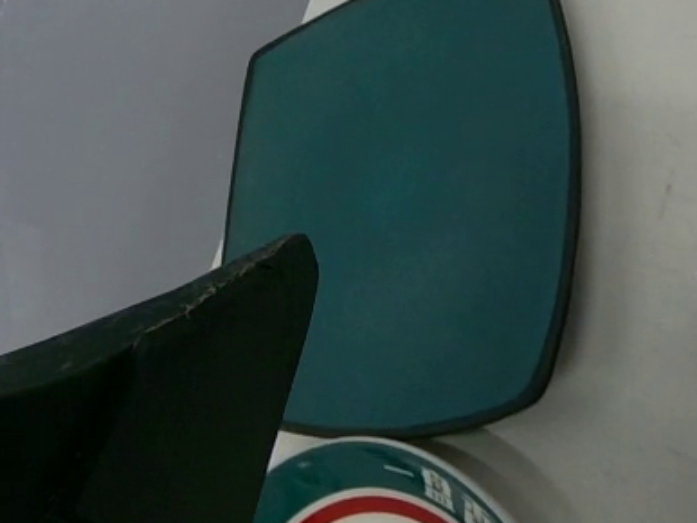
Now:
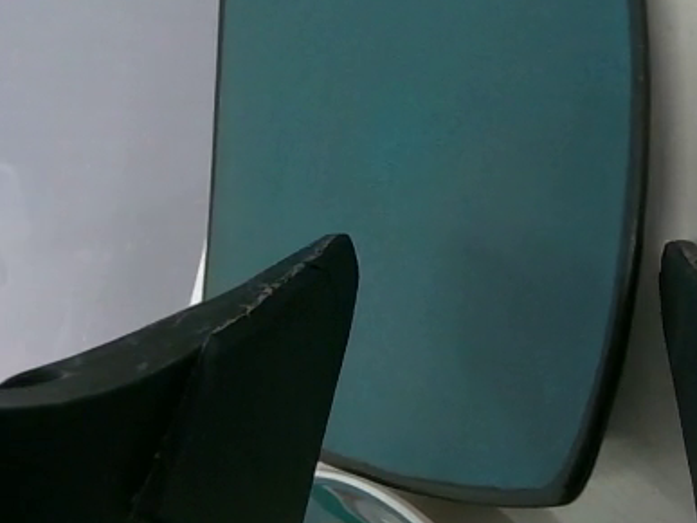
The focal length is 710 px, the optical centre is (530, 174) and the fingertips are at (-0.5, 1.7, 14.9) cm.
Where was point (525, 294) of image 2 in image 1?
[493, 281]
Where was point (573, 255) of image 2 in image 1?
[531, 248]
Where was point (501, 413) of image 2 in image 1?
[479, 362]
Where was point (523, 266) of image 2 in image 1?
[492, 263]
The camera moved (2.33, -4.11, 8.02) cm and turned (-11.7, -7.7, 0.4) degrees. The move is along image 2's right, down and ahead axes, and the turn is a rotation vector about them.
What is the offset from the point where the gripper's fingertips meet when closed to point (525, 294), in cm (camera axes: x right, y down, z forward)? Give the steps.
Same point in image 1: (493, 281)
Lens distortion: small
Without the rotation = (493, 281) rotated by (11.7, 7.7, -0.4) degrees = (589, 135)
Shift in y = 135 - 294 = -159 px
Pixels from centre = 135 - 174 = -39 px
Depth = (focal length * move down - pixels from centre * move ahead) / shift = (710 * (-4.11) - (-39) * 8.02) / (-159) = (-2918.1 - (-312.78)) / (-159) = -2605.32 / (-159) = 16.4 cm
Right of the camera = (x - centre x) * depth / focal length = (525 - 530) * 16.4 / 710 = -0.1 cm
Down from the camera = (y - centre y) * depth / focal length = (294 - 174) * 16.4 / 710 = 2.8 cm
From the fingertips = (right, down, depth) - fingertips = (-0.1, 2.8, 16.4) - (-0.5, 1.7, 14.9) = (0.4, 1.1, 1.5) cm
Would the fingertips close on that exact spot? no
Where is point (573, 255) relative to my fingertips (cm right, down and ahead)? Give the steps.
Same point in image 1: (531, 248)
Lens distortion: small
Without the rotation = (531, 248) rotated by (11.7, 7.7, -0.4) degrees = (627, 102)
Shift in y = 102 - 255 = -153 px
Pixels from centre = 102 - 174 = -72 px
Depth = (focal length * move down - pixels from centre * move ahead) / shift = (710 * (-4.11) - (-72) * 8.02) / (-153) = (-2918.1 - (-577.44)) / (-153) = -2340.66 / (-153) = 15.3 cm
Right of the camera = (x - centre x) * depth / focal length = (573 - 530) * 15.3 / 710 = 0.9 cm
Down from the camera = (y - centre y) * depth / focal length = (255 - 174) * 15.3 / 710 = 1.7 cm
From the fingertips = (right, down, depth) - fingertips = (0.9, 1.7, 15.3) - (-0.5, 1.7, 14.9) = (1.4, 0.0, 0.4) cm
Would the fingertips close on that exact spot? yes
